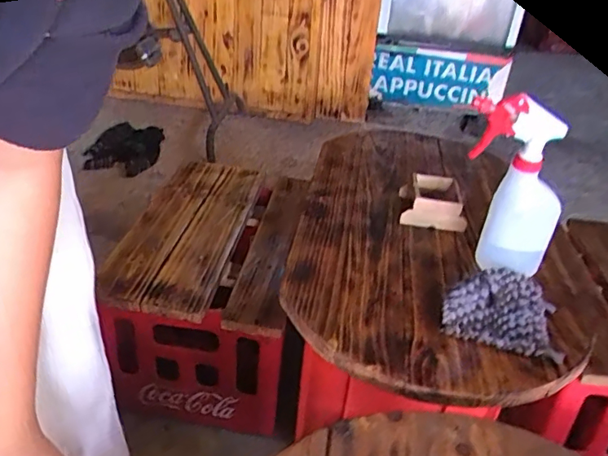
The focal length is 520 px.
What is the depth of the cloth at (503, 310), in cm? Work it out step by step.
Opposite edges: (441, 320), (565, 355)
Physical span ≈ 15.3 cm
Span in the image = √((565 - 441)² + (355 - 320)²) = 129 px
Depth = focal length · physical span / span in the image = 520 · 15.3 / 129 = 61.7 cm
